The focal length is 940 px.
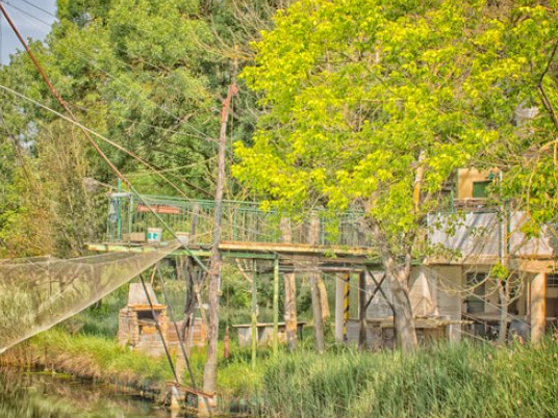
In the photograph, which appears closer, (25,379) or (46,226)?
(25,379)

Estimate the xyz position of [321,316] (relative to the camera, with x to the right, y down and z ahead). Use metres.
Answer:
(1.05, 2.68, 23.49)

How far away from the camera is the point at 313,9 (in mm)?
20055

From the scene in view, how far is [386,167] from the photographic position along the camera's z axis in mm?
17944

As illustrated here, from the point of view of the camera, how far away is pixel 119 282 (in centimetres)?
1606

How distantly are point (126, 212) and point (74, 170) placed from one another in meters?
8.39

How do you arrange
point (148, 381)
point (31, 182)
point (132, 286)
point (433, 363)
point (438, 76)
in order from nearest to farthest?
point (433, 363), point (438, 76), point (148, 381), point (132, 286), point (31, 182)

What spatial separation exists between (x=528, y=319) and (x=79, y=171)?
46.7ft

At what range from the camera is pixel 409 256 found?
64.8ft

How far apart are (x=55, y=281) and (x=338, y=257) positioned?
7.88 m

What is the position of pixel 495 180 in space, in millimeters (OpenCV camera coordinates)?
(3866, -514, 16885)

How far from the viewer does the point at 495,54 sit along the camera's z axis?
649 inches

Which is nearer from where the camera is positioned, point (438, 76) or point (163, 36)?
point (438, 76)

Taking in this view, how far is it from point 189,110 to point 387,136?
1280 cm

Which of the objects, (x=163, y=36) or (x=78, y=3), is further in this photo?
(x=78, y=3)

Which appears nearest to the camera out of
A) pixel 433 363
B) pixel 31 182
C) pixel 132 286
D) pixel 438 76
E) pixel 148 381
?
pixel 433 363

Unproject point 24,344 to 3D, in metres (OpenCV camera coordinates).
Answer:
(-6.72, 3.58, 24.96)

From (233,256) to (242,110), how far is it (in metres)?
9.57

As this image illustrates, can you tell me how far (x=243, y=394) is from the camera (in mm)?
18910

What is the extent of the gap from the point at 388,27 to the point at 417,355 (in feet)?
20.1

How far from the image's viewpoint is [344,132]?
740 inches

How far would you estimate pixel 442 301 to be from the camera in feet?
91.7

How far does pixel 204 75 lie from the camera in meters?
29.7
